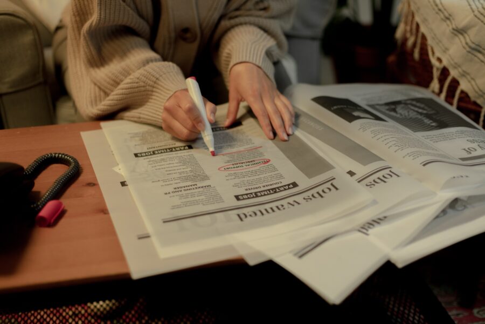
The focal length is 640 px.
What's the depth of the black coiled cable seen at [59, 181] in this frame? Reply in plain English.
Relative to the camera, the black coiled cable seen at [59, 181] sits at a depth of 0.862 m.
